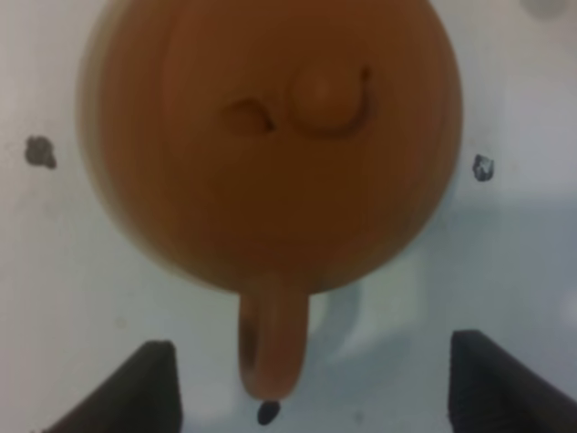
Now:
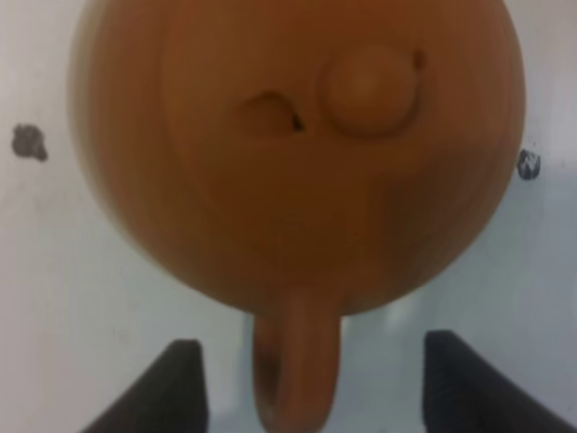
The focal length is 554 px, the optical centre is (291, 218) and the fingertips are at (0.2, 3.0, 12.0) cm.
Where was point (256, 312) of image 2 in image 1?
[241, 291]
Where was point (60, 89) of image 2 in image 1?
[68, 105]
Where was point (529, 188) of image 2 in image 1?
[484, 189]
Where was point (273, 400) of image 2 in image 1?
[252, 365]
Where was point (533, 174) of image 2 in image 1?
[488, 177]
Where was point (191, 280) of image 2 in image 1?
[185, 263]
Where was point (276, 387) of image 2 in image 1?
[255, 354]
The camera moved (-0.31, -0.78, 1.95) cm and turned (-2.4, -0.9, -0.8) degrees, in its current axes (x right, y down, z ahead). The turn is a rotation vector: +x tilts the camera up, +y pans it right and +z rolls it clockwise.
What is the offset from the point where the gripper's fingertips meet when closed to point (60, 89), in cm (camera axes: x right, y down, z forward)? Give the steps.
In image 1: (68, 105)
Lens distortion: small
With the camera's turn undone = (68, 105) rotated by (2.4, 0.9, 0.8) degrees = (78, 78)
Disparity in x = 78 - 60 = 18 px
Pixels from centre = 78 - 291 = -213 px
Depth = (focal length * move right - pixels from centre * move ahead) / disparity = (554 * (-0.31) - (-213) * 1.95) / 18 = (-171.74 - (-415.35)) / 18 = 243.61 / 18 = 13.5 cm
Right of the camera = (x - centre x) * depth / focal length = (60 - 291) * 13.5 / 554 = -5.6 cm
Down from the camera = (y - centre y) * depth / focal length = (89 - 218) * 13.5 / 554 = -3.1 cm
From the fingertips = (right, down, depth) - fingertips = (-5.6, -3.1, 13.5) - (0.2, 3.0, 12.0) = (-5.8, -6.1, 1.5) cm
Would closing now pinch that exact spot? no
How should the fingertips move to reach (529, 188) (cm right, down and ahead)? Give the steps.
In image 1: (484, 189)
Lens distortion: small
With the camera's turn undone = (484, 189) rotated by (2.4, 0.9, 0.8) degrees = (495, 168)
Disparity in x = 495 - 529 = -34 px
Pixels from centre = 495 - 291 = 204 px
Depth = (focal length * move right - pixels from centre * move ahead) / disparity = (554 * (-0.31) - 204 * 1.95) / (-34) = (-171.74 - 397.8) / (-34) = -569.54 / (-34) = 16.8 cm
Right of the camera = (x - centre x) * depth / focal length = (529 - 291) * 16.8 / 554 = 7.2 cm
Down from the camera = (y - centre y) * depth / focal length = (188 - 218) * 16.8 / 554 = -0.9 cm
From the fingertips = (right, down, depth) - fingertips = (7.2, -0.9, 16.8) - (0.2, 3.0, 12.0) = (7.0, -3.9, 4.8) cm
Would closing now pinch that exact spot? no
